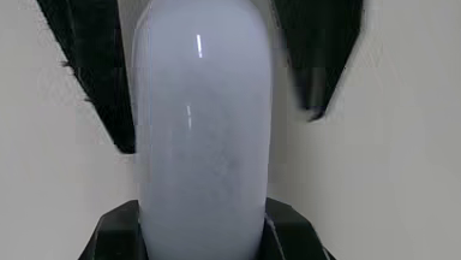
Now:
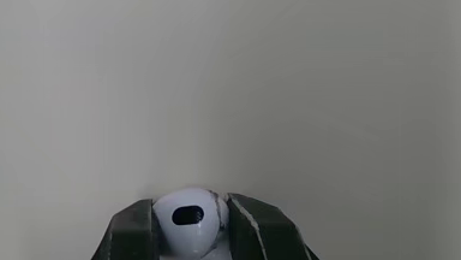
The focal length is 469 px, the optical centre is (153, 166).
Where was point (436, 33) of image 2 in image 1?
out of view
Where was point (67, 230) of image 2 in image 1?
out of view
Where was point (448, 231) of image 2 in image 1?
out of view
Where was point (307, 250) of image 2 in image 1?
on the gripper
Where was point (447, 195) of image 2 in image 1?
out of view
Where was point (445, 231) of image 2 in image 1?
out of view
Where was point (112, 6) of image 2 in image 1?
out of view
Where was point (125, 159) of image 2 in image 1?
out of view
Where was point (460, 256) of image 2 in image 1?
out of view
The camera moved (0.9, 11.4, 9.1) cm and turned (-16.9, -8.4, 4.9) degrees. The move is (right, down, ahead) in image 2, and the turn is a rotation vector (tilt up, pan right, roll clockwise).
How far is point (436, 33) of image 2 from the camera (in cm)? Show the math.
In image 1: out of view, so can't triangulate
Estimated depth ≈ 9.1 cm
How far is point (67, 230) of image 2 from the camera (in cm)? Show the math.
In image 1: out of view, so can't triangulate
Estimated depth ≈ 10.5 cm
